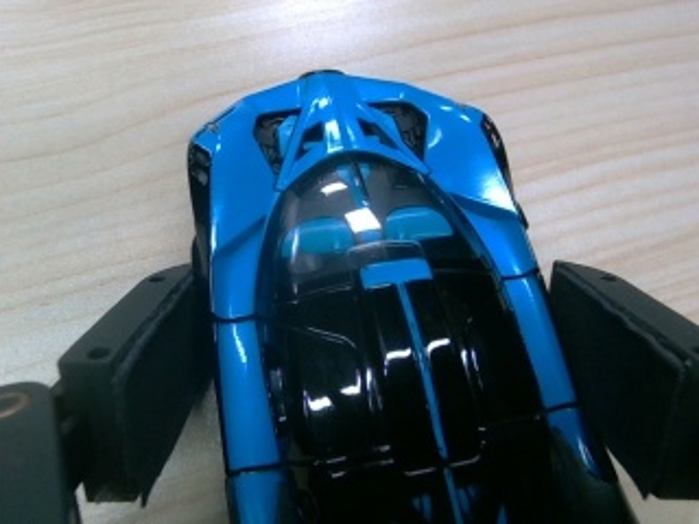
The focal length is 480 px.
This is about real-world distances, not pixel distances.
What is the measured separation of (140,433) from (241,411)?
1.5cm

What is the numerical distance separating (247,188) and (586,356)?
0.066m

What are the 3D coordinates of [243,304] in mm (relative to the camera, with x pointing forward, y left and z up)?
(79, 18, -7)

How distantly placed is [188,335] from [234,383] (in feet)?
0.044

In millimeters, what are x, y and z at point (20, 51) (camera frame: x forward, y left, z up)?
(130, 93, 60)

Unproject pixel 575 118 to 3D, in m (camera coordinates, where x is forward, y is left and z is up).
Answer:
(0.141, -0.066, 0.042)

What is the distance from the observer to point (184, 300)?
0.264ft

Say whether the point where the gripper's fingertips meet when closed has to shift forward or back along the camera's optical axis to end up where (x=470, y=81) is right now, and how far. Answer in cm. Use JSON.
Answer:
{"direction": "forward", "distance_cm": 2.9}

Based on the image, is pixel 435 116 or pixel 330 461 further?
pixel 435 116

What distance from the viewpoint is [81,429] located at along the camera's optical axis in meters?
0.059

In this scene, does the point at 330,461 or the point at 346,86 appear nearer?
the point at 330,461

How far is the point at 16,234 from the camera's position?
4.30 inches

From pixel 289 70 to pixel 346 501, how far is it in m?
0.115

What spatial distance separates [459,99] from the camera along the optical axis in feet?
0.458

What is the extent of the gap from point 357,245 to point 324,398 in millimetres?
26

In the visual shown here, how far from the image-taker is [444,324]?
0.248ft

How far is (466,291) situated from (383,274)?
0.046 ft

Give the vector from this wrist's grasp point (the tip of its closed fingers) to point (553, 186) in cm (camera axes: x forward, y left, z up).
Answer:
(1.7, -5.1, 2.8)

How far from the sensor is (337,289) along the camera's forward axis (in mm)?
77

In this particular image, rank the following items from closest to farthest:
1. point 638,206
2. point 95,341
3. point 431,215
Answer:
point 95,341 < point 431,215 < point 638,206

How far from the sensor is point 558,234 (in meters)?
0.125

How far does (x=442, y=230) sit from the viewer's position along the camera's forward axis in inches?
3.27

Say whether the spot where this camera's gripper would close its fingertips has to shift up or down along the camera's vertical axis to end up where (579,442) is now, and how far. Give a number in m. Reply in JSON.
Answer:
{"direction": "down", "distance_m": 0.021}

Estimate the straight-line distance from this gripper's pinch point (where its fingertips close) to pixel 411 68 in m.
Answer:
0.072

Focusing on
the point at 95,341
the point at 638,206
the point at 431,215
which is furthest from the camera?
the point at 638,206

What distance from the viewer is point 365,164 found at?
87 millimetres

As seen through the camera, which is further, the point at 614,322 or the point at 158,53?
the point at 158,53
